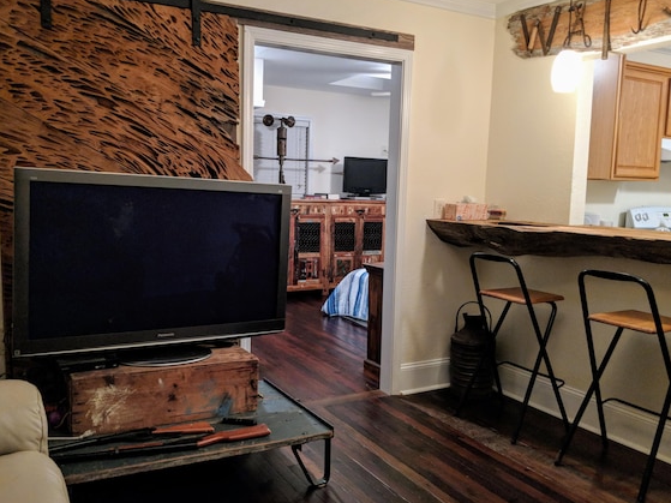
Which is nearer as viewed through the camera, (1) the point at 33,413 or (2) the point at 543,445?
(1) the point at 33,413

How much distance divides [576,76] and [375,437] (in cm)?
207

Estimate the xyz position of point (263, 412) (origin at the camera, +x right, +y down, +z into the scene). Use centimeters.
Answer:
(-31, 70, 260)

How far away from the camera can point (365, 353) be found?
14.8ft

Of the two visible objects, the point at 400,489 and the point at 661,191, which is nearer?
the point at 400,489

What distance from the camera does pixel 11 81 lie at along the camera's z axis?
248 centimetres

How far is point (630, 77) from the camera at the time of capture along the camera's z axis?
3728mm

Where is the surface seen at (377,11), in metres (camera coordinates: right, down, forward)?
(0.23, -1.34, 3.34)

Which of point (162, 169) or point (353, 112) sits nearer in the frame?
point (162, 169)

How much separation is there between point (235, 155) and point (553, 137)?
179 cm

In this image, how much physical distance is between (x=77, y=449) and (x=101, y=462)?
0.12 m

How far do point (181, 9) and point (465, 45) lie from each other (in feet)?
5.64

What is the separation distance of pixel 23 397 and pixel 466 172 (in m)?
2.75

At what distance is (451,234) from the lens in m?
3.51

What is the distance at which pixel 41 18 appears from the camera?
2518 millimetres

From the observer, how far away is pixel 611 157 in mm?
3637

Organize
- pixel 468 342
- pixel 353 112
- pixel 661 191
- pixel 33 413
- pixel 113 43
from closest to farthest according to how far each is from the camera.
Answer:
pixel 33 413, pixel 113 43, pixel 468 342, pixel 661 191, pixel 353 112

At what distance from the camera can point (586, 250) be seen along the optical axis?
2882 millimetres

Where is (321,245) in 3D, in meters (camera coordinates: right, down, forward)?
(-0.16, -0.07, 6.78)

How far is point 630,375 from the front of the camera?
9.73 ft

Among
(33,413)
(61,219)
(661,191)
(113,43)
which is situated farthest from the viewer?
(661,191)

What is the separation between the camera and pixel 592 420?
316 cm

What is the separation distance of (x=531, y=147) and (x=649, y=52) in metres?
1.46
